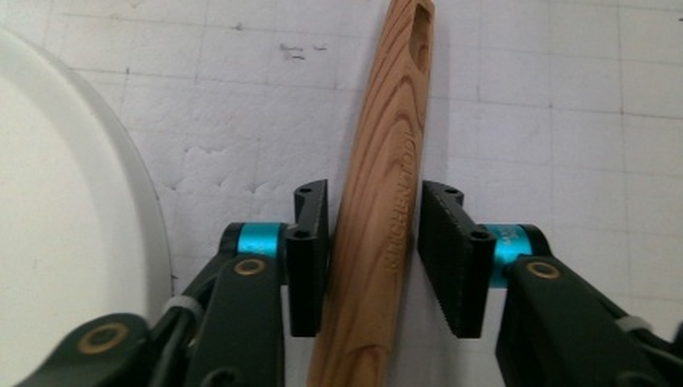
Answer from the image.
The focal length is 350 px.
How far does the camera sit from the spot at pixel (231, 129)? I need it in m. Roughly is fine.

0.11 m

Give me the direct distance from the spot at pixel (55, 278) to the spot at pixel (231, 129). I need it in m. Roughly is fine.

0.07 m

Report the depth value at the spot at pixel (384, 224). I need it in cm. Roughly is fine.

9 cm

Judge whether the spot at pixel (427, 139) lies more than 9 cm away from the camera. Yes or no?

yes

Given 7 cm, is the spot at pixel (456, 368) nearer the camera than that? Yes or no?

no

